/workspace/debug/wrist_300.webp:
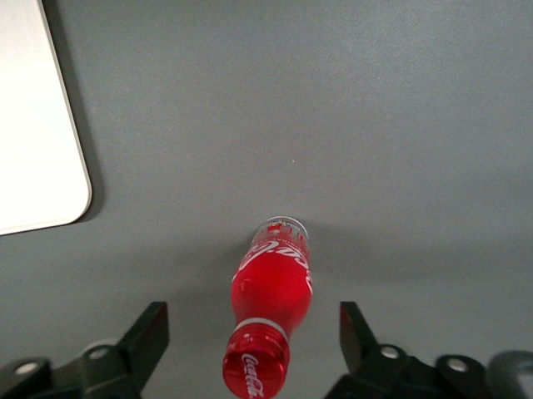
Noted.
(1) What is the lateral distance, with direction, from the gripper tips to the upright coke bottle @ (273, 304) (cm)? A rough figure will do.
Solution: right 1
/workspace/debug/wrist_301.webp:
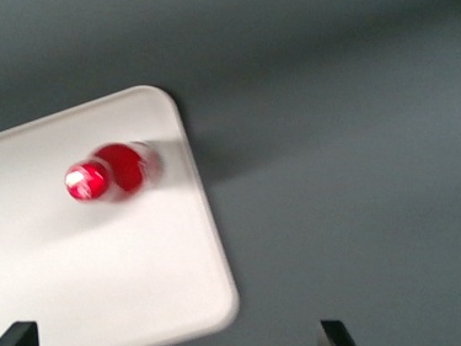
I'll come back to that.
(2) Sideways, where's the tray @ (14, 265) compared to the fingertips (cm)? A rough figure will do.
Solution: left 20
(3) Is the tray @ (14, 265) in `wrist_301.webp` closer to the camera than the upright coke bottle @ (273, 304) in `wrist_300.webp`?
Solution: no
